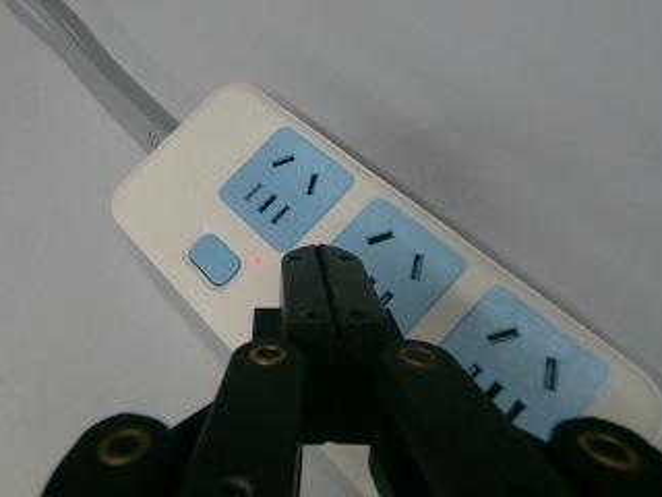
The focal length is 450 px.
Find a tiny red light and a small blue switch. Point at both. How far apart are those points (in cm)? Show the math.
Tiny red light: at (257, 259), depth ≈ 14.1 cm
Small blue switch: at (214, 257), depth ≈ 14.5 cm
Gap in the image plane ≈ 1.4 cm
Depth gap = 14.5 − 14.1 = 0.4 cm
Straight-line distance = √(gap in the image plane² + depth gap²) = √(1.4² + 0.4²) = 1.5 cm
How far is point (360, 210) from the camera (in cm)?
13.7
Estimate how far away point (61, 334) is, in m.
0.184
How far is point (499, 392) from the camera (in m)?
0.113
